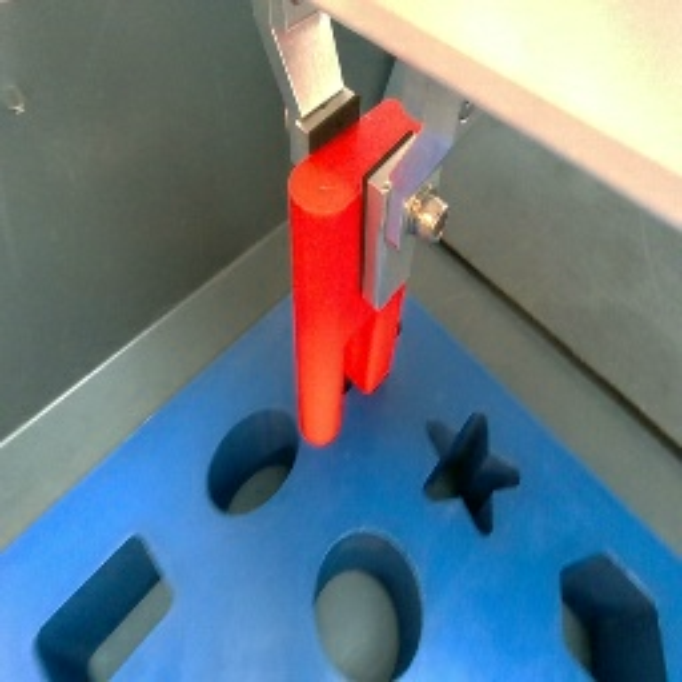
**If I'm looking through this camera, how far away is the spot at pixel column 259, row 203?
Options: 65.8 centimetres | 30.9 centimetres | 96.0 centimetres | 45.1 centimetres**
30.9 centimetres

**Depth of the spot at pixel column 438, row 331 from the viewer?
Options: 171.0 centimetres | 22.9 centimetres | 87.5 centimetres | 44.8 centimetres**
22.9 centimetres

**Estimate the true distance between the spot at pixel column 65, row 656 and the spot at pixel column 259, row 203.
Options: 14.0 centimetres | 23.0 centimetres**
23.0 centimetres

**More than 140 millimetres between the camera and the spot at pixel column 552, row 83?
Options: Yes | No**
No

